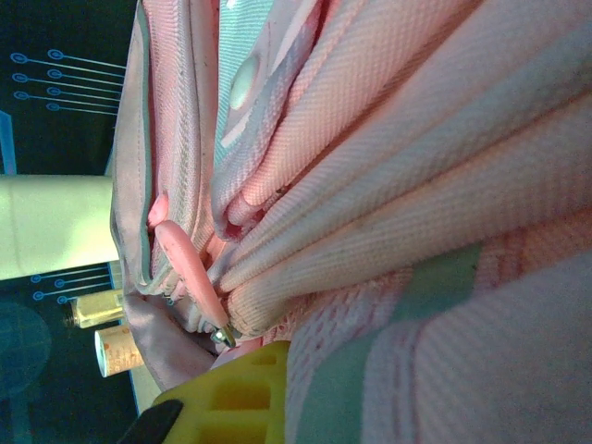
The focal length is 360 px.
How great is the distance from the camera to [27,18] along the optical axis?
41.8cm

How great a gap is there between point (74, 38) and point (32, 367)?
601 mm

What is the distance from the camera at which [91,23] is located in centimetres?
44.5

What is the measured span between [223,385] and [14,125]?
67.9cm

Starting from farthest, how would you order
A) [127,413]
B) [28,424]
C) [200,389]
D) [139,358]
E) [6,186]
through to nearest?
[127,413] > [28,424] > [139,358] > [6,186] > [200,389]

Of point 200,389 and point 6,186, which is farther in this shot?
point 6,186

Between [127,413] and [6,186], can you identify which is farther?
[127,413]

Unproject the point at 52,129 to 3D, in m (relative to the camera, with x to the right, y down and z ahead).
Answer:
(-0.405, -0.160, 0.592)

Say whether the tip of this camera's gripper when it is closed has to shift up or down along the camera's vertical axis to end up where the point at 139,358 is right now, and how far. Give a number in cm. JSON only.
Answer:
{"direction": "down", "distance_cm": 18.2}

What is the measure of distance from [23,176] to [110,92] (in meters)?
0.19

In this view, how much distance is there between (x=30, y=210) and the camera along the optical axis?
0.43m

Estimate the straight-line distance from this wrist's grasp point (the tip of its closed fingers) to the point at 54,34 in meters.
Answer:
0.54

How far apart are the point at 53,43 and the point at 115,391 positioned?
64.8 centimetres

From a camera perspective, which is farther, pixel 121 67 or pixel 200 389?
pixel 121 67

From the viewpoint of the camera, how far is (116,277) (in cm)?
74.3

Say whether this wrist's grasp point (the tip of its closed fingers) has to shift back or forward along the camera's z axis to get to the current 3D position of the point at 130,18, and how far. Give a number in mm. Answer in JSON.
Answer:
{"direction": "forward", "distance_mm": 358}

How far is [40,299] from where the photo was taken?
730 millimetres

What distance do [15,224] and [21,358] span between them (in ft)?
1.33

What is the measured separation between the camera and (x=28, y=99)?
523 millimetres

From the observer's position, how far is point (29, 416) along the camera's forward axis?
657mm

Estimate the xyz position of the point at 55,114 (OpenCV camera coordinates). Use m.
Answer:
(-0.381, -0.175, 0.564)

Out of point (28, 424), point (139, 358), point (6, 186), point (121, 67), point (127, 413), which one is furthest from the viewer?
point (127, 413)

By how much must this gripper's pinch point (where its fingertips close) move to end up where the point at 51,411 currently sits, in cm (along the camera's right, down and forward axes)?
(-46.6, 31.6, 58.4)

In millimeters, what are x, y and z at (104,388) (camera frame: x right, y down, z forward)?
(-396, 335, 735)

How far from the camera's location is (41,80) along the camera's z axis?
50.1 cm

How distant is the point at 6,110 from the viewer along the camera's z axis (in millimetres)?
531

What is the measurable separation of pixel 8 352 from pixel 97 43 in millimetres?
591
